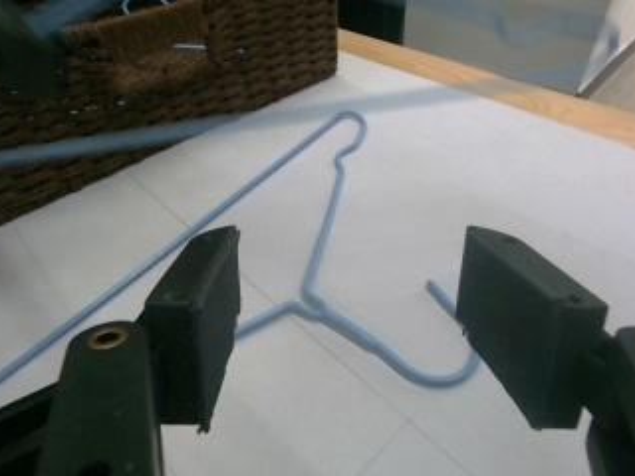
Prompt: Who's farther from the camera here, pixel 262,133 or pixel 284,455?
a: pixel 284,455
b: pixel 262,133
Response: b

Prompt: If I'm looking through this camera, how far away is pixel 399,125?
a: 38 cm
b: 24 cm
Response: a

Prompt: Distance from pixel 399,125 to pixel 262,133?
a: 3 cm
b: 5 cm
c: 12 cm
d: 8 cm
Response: c

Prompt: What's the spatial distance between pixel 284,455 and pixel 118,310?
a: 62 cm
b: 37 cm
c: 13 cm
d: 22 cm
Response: c

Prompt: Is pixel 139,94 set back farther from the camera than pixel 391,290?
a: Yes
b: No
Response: a

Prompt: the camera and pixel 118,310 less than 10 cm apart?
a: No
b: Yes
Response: a

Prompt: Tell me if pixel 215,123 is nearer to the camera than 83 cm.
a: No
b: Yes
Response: b

